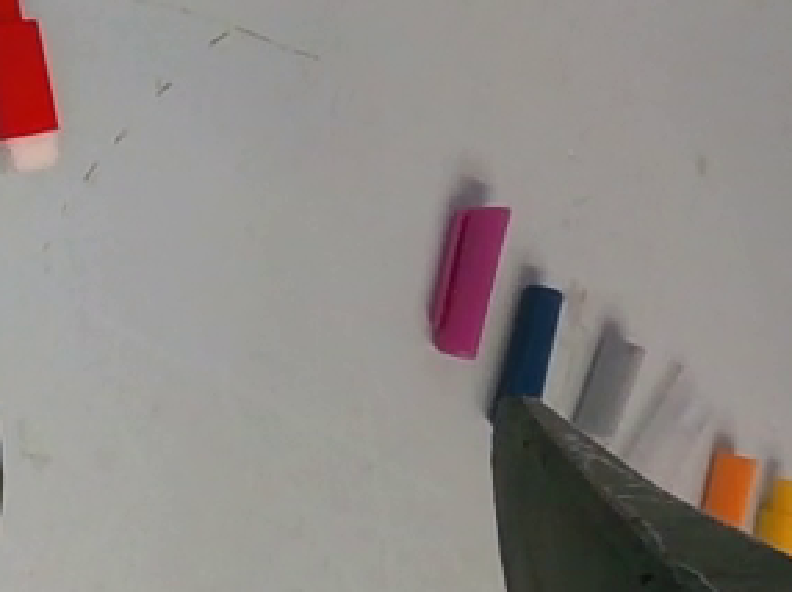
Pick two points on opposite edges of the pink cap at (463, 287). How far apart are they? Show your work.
Actual span ≈ 3.9 cm
Endpoints: (449, 352), (482, 209)
Span in the image = √((482 − 449)² + (352 − 209)²) = 147 px
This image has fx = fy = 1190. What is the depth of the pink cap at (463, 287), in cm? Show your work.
Depth = focal length × actual span ÷ span in the image = 1190 × 3.9 ÷ 147 = 31.6 cm
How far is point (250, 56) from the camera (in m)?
0.29
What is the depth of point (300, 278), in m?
0.30
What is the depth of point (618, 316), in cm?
36.0
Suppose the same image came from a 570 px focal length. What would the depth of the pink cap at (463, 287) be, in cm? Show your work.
Depth = focal length × actual span ÷ span in the image = 570 × 3.9 ÷ 147 = 15.1 cm
